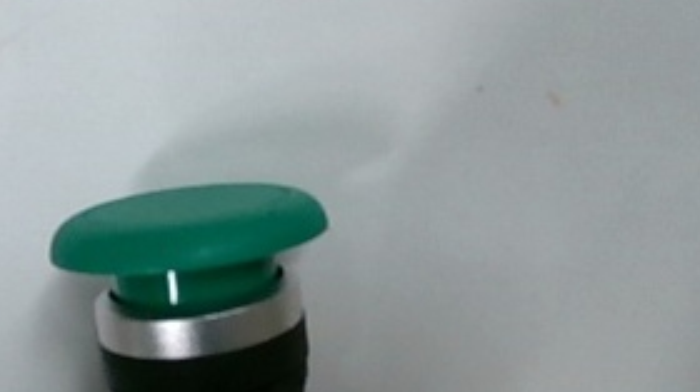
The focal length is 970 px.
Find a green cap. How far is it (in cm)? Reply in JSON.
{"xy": [191, 250], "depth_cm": 12.7}
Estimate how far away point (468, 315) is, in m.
0.167
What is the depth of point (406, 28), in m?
0.159
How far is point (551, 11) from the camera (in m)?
0.161
